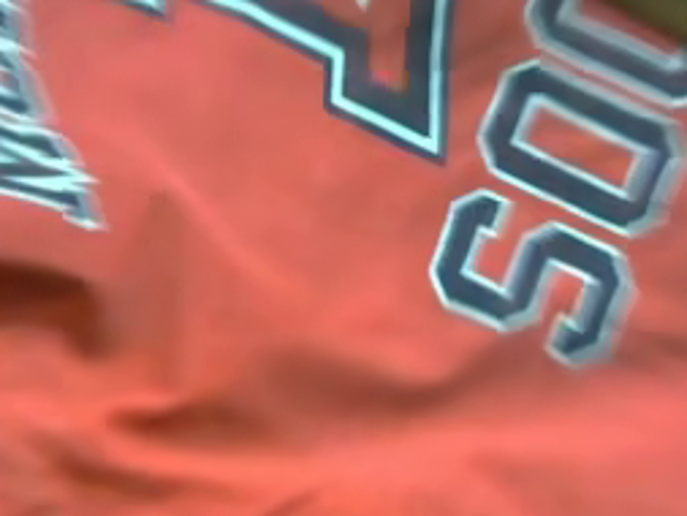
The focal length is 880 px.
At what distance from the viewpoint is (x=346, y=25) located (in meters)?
0.218

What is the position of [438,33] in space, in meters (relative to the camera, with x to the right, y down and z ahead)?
(0.024, -0.055, 0.217)

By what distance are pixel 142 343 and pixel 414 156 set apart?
98 mm

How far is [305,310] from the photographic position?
0.803ft

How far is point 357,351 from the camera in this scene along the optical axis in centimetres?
24.1

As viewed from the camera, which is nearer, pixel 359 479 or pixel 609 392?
pixel 609 392

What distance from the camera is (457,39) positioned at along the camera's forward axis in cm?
21.8

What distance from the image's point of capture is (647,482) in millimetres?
231

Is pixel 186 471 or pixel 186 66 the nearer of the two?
pixel 186 66

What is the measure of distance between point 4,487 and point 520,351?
0.530 ft

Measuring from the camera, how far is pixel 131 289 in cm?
25.8

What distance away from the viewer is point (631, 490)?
0.232 metres

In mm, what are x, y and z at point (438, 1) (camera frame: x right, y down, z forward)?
(24, -63, 217)

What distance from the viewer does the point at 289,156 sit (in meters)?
0.230

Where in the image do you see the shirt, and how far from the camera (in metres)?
[357,272], 0.235 metres

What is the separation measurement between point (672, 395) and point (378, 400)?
7.9cm

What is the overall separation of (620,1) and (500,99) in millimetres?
42

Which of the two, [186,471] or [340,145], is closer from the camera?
[340,145]
